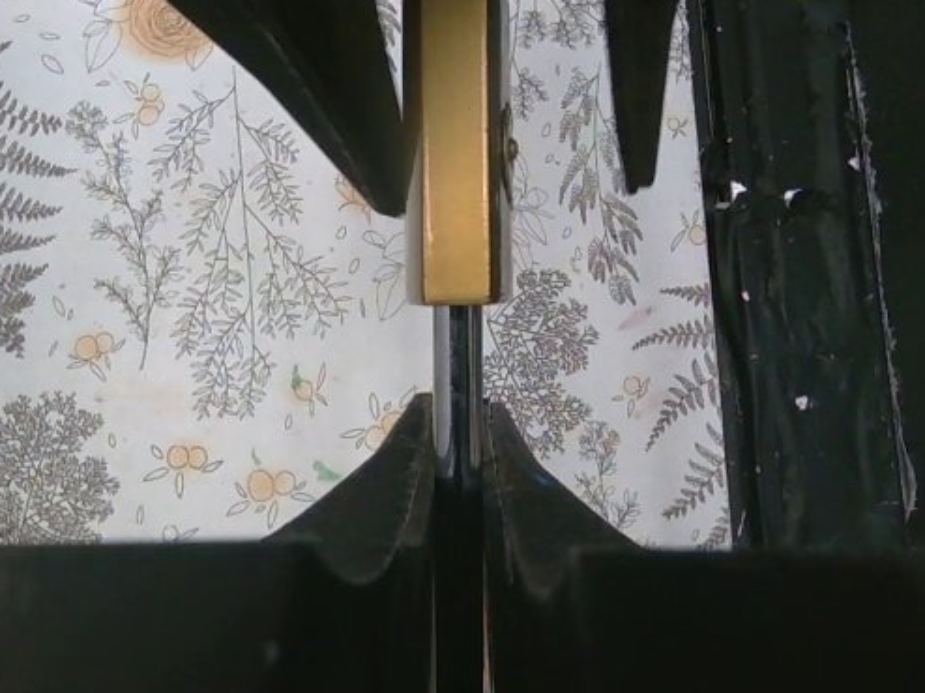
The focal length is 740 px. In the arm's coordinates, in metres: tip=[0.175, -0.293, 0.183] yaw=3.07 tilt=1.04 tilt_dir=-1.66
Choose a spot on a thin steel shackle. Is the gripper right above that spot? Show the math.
Thin steel shackle: pixel (459, 349)
Where the gripper would land: (461, 415)
Offset right in the picture ≈ -0.001 m
Offset up in the picture ≈ 0.006 m
Picture right, in the arm's axes = (cos(yaw), sin(yaw)) = (cos(3.07), sin(3.07)) = (-0.997, 0.072)
Picture up, in the arm's axes = (-sin(yaw), cos(yaw)) = (-0.072, -0.997)
Move = offset right × picture right + offset up × picture up = -0.001 × (-0.997, 0.072) + 0.006 × (-0.072, -0.997) = (0.001, -0.006) m
Target = tip + move = (0.175, -0.293) + (0.001, -0.006) = (0.176, -0.299) m
Distance to move = √(0.001² + (-0.006)²) = 0.006 m
Lined up (within 0.02 m)? 0.006 < 0.02, so yes
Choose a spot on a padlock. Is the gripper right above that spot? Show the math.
Padlock: pixel (455, 115)
Where the gripper would land: (461, 415)
Offset right in the picture ≈ -0.002 m
Offset up in the picture ≈ 0.033 m
Picture right, in the arm's axes = (cos(yaw), sin(yaw)) = (cos(3.07), sin(3.07)) = (-0.997, 0.072)
Picture up, in the arm's axes = (-sin(yaw), cos(yaw)) = (-0.072, -0.997)
Move = offset right × picture right + offset up × picture up = -0.002 × (-0.997, 0.072) + 0.033 × (-0.072, -0.997) = (0.000, -0.033) m
Target = tip + move = (0.175, -0.293) + (0.000, -0.033) = (0.175, -0.326) m
Distance to move = √(0.000² + (-0.033)²) = 0.033 m
Lined up (within 0.02 m)? 0.033 ≥ 0.02, so no
